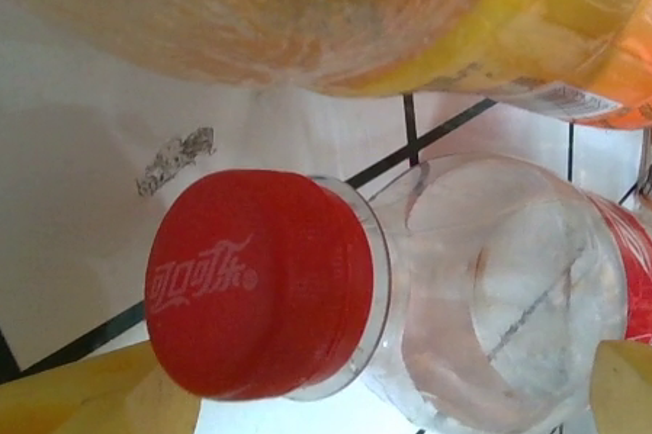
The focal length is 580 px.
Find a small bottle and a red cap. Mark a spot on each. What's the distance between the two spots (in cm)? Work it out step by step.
Small bottle: pixel (465, 291), depth ~ 9.7 cm
Red cap: pixel (259, 285), depth ~ 6.3 cm
Gap in the image plane ~ 2.9 cm
Depth gap = 9.7 - 6.3 = 3.4 cm
Distance = sqrt(gap in the image plane**2 + depth gap**2) = sqrt(2.9**2 + 3.4**2) = 4.5 cm
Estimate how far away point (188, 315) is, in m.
0.064
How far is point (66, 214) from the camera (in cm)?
8.8
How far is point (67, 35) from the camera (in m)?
0.084
